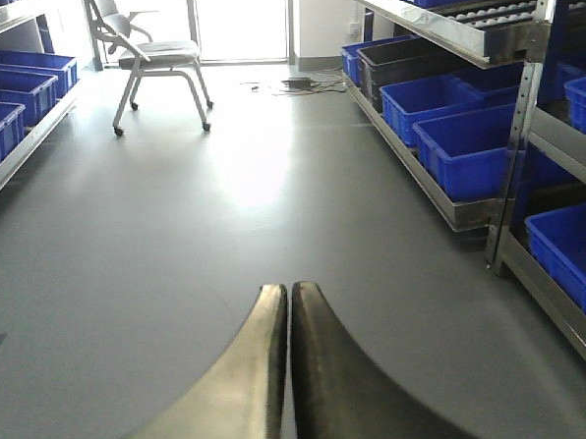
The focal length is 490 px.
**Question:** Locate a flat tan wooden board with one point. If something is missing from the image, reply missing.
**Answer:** missing

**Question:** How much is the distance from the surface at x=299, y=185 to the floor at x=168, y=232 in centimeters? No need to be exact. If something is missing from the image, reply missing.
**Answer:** Around 65 cm, point to point.

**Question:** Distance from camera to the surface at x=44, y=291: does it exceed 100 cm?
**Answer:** yes

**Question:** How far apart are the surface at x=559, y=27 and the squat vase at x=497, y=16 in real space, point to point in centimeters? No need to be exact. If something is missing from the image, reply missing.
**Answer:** missing

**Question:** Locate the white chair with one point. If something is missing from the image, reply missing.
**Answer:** x=159, y=47

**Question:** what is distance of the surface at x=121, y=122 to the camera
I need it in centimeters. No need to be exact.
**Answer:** 305 cm, roughly.

